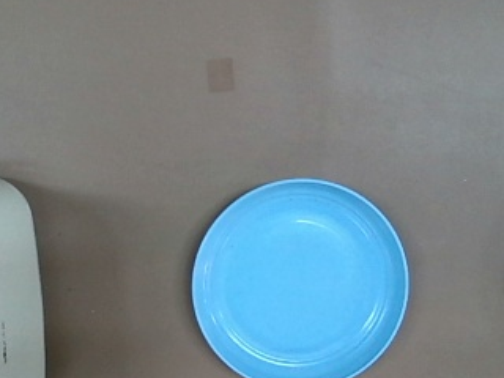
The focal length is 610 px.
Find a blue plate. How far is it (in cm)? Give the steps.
Position in the image: (300, 270)
Edge pixels: (192, 285), (408, 285)
Size in pixels = 408 - 192 = 216 px
Physical size ≈ 19.9 cm
Depth = focal length * physical size / size in pixels = 610 * 19.9 / 216 = 56.2 cm
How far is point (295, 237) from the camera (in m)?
0.567
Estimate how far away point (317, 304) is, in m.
0.575
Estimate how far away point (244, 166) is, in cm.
56.5
